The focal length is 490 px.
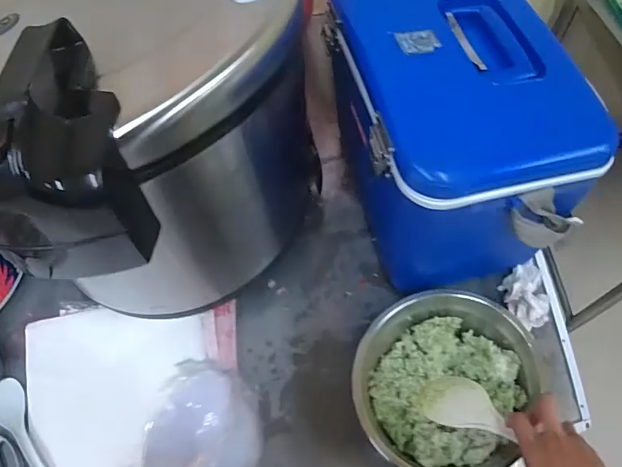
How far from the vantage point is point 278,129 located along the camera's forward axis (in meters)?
0.47

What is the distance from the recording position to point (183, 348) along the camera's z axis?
1.885 ft

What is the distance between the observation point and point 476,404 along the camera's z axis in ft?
1.58

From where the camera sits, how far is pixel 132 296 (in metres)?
0.59

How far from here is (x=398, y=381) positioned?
1.739 ft

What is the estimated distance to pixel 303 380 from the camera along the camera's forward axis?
558 millimetres

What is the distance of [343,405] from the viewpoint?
0.55 metres

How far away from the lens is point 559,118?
1.308ft
